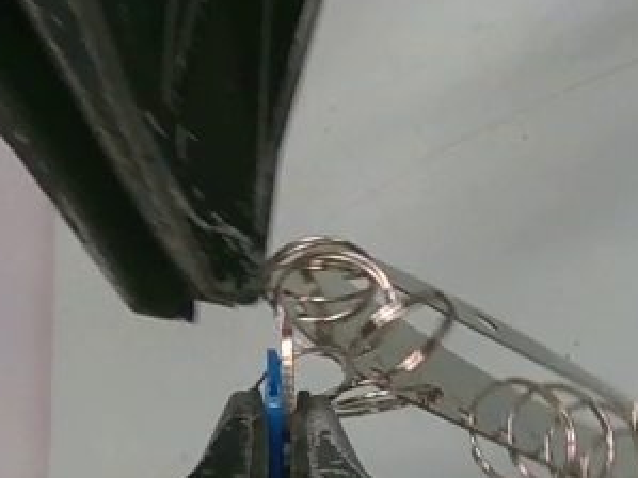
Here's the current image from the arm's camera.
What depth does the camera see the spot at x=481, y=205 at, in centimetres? 47.4 cm, roughly.
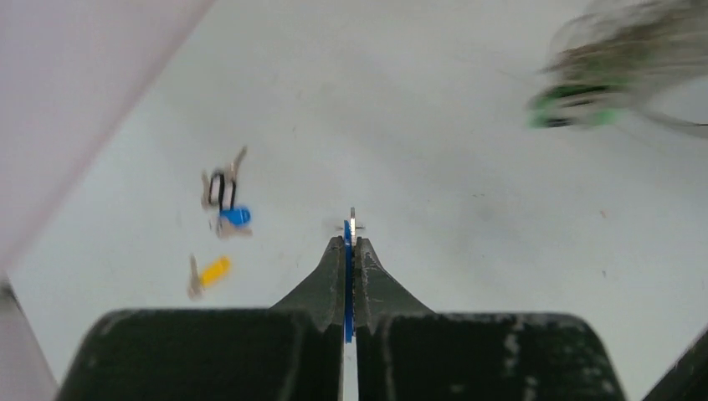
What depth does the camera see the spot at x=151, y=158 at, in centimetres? 53.4 cm, roughly.
